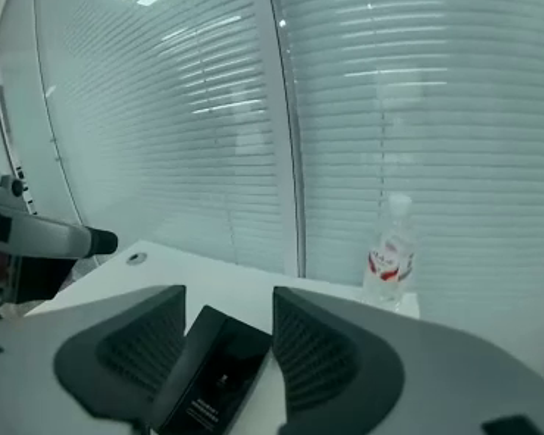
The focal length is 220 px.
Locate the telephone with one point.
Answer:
(215, 387)

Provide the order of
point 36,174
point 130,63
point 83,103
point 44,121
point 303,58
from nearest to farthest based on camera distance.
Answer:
point 303,58
point 130,63
point 83,103
point 44,121
point 36,174

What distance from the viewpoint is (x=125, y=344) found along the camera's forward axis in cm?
6.8

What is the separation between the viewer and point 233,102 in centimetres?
41.8

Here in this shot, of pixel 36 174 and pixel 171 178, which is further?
pixel 36 174

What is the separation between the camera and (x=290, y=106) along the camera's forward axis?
1.213ft

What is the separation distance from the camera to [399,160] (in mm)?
369

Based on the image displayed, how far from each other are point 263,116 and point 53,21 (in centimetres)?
104.0

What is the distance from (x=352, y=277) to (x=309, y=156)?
286mm

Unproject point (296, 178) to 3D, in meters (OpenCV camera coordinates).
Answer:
(0.048, -0.075, 0.428)

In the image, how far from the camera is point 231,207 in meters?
0.540

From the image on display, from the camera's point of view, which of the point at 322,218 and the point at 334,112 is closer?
the point at 334,112

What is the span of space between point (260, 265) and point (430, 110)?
0.496 m

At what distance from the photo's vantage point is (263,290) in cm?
49.6

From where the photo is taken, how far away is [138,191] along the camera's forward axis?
2.063 ft

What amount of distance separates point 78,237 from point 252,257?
0.480 meters

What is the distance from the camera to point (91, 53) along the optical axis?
1.473 feet

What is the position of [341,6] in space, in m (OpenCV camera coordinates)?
(0.133, -0.344, 0.273)
